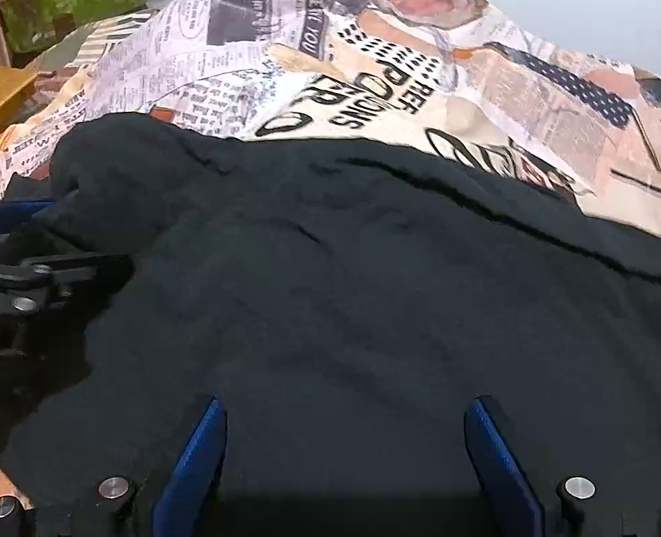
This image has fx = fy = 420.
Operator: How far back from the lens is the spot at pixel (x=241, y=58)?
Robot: About 37.0 cm
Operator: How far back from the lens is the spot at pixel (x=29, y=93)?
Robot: About 53.7 cm
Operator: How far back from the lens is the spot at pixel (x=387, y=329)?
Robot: About 12.6 cm
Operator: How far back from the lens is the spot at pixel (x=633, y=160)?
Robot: About 38.4 cm
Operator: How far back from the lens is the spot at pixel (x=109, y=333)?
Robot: About 15.0 cm
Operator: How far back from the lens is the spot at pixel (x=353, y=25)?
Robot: About 42.2 cm
